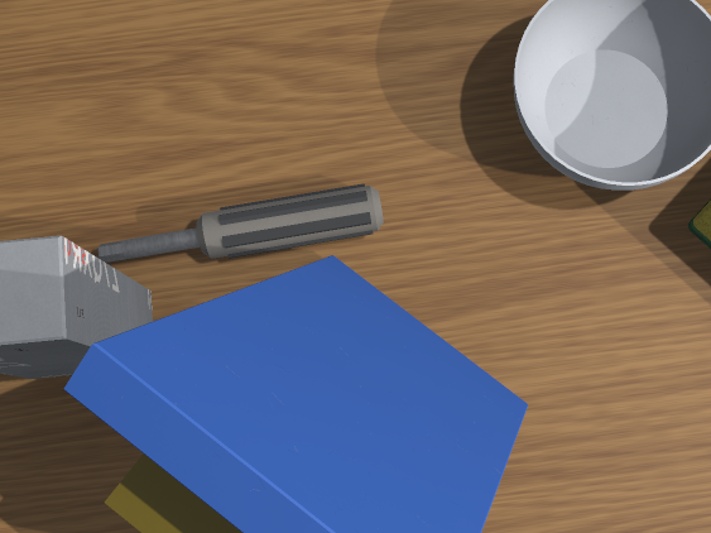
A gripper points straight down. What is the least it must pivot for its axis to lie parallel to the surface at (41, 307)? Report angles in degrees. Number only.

90

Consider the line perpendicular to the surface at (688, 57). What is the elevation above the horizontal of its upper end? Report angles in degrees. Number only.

30

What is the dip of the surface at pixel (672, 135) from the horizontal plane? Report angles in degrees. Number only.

47

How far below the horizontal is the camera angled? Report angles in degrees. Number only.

79

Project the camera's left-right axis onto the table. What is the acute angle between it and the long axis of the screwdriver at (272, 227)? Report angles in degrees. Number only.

9

